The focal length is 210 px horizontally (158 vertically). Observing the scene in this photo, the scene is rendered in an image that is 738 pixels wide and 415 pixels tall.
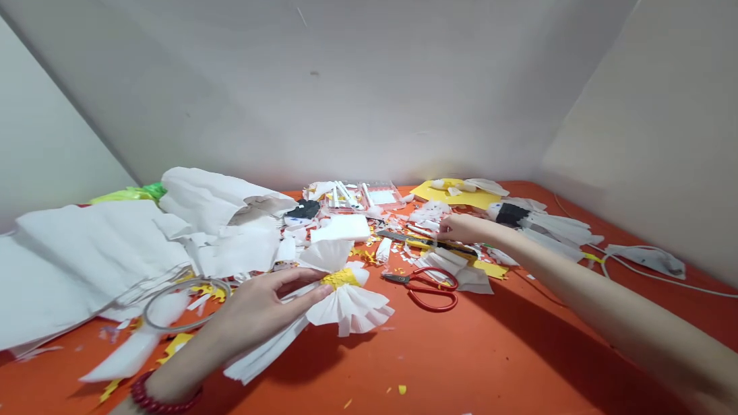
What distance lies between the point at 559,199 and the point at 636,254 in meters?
0.226

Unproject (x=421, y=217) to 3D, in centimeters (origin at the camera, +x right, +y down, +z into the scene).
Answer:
(11.6, 3.0, 46.3)

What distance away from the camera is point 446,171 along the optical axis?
0.640 m

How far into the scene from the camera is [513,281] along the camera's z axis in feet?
1.049

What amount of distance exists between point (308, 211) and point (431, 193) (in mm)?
322

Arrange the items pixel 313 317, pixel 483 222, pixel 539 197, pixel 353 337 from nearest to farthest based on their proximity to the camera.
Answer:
pixel 313 317
pixel 353 337
pixel 483 222
pixel 539 197

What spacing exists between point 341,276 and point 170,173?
0.451 metres

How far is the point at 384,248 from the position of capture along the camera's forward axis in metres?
0.376

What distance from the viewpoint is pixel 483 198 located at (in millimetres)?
513

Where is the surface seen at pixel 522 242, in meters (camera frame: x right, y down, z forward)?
(0.194, 0.058, 0.261)

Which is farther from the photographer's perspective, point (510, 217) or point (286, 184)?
point (286, 184)

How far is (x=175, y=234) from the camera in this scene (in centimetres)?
34.9

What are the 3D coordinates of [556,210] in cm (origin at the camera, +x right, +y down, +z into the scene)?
(45.4, 1.1, 49.1)

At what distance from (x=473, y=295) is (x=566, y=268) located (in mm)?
129

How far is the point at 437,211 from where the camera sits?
19.03 inches

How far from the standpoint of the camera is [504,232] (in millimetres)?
276

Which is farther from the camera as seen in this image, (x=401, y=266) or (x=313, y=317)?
(x=401, y=266)

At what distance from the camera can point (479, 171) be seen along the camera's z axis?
61.9 cm

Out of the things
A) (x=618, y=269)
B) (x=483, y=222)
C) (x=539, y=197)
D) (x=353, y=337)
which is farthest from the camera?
(x=539, y=197)

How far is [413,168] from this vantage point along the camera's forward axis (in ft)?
2.094

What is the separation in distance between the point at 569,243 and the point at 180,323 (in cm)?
63.0

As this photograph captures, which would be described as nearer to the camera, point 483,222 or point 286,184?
point 483,222

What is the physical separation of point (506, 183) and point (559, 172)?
12.1 centimetres
